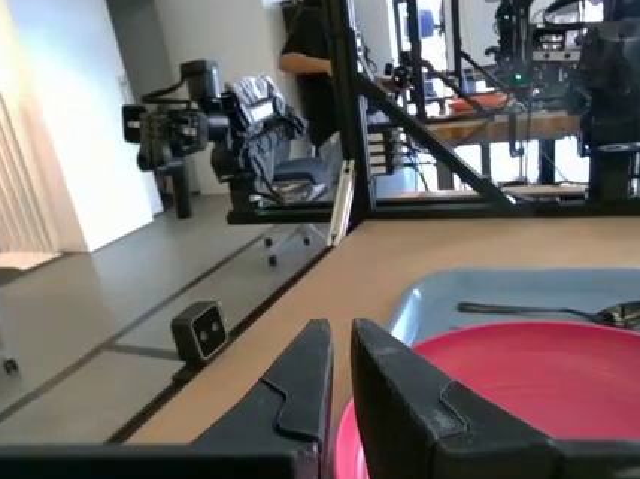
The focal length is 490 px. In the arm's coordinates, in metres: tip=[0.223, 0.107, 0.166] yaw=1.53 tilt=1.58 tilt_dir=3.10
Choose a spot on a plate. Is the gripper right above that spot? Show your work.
Plate: at (575, 387)
Going straight down, the gripper lands: below the image
Offset right in the image: about 0.154 m
Offset up in the image: about 0.195 m
Image right, in the arm's axes = (cos(yaw), sin(yaw)) = (cos(1.53), sin(1.53)) = (0.041, 0.999)
Image up, in the arm's axes = (-sin(yaw), cos(yaw)) = (-0.999, 0.041)
Move = offset right * image right + offset up * image up = 0.154 * (0.041, 0.999) + 0.195 * (-0.999, 0.041) = (-0.188, 0.162) m
Target = tip + move = (0.223, 0.107) + (-0.188, 0.162) = (0.035, 0.269) m
Distance to move = sqrt((-0.188)^2 + 0.162^2) = 0.248 m
Lined up (within 0.02 m)? 0.248 >= 0.02, so no
